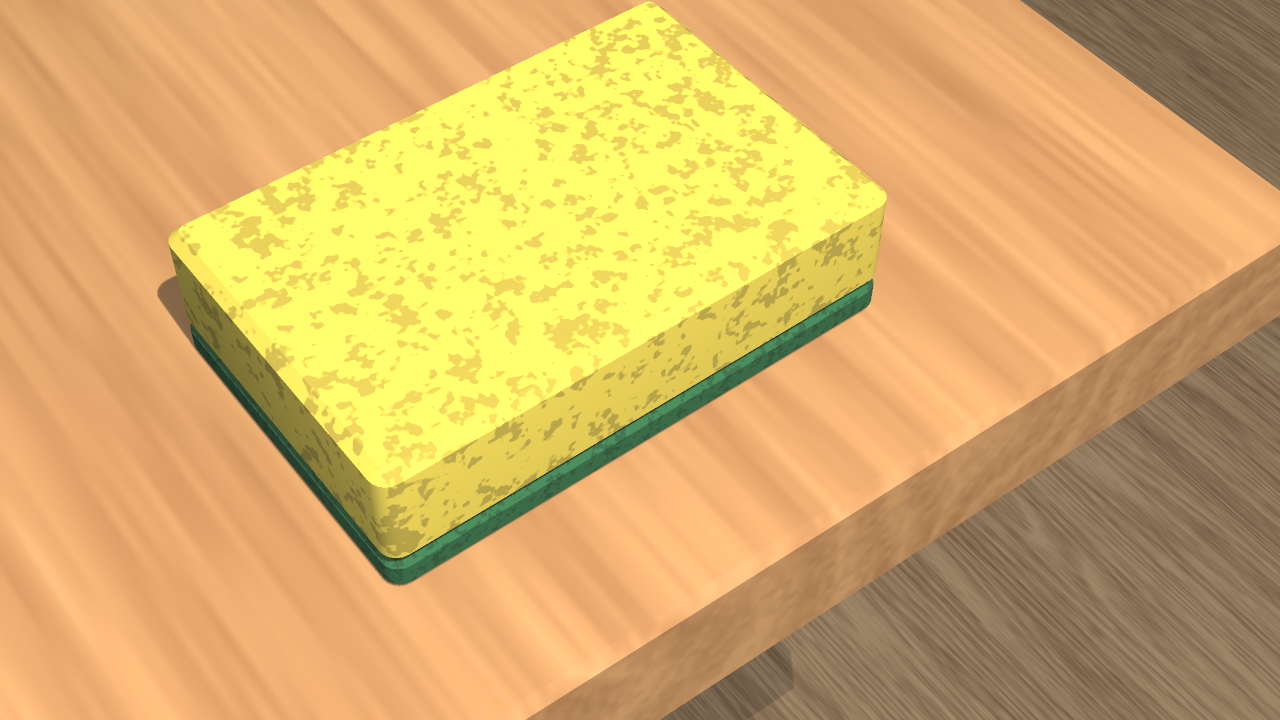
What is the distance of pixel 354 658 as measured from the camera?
28.2 centimetres

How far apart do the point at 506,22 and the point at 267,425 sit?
11.3 cm

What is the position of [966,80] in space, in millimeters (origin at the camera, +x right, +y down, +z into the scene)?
(64, -55, 369)

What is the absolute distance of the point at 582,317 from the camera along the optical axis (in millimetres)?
290

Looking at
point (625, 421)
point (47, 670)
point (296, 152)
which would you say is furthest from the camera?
point (296, 152)

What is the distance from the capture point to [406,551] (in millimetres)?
284

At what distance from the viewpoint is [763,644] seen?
0.314 meters

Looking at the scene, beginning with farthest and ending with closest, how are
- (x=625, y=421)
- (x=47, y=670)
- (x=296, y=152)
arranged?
(x=296, y=152), (x=625, y=421), (x=47, y=670)

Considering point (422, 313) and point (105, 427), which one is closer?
point (422, 313)

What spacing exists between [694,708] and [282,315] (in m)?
0.956

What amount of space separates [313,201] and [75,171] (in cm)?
6.9

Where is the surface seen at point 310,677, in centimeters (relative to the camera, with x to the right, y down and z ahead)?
(-4.9, 4.7, 28.0)

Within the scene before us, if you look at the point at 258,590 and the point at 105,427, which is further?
the point at 105,427

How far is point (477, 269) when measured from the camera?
0.297 m

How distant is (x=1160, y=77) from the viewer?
162.2cm

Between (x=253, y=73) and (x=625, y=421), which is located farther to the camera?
(x=253, y=73)

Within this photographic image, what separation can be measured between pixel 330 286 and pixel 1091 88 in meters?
0.161

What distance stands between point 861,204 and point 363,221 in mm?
81

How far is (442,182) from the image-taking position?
1.015ft

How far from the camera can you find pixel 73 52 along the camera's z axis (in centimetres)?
37.2

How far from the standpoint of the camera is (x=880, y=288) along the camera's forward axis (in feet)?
1.092

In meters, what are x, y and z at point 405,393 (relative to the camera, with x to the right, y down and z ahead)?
(-0.035, 0.005, 0.280)

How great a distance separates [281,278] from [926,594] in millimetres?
1023
